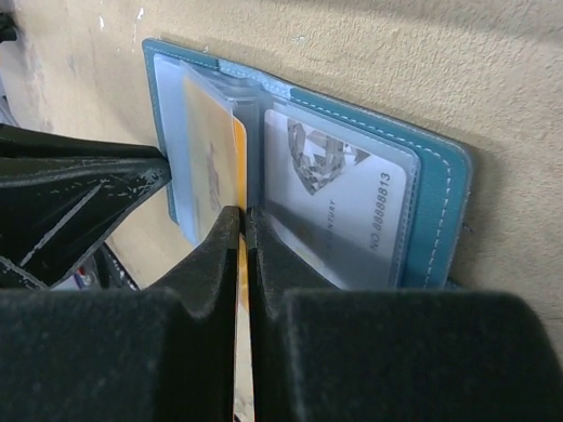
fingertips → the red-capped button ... red-capped button not visible
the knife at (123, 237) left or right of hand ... not in this picture
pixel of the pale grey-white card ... (339, 187)
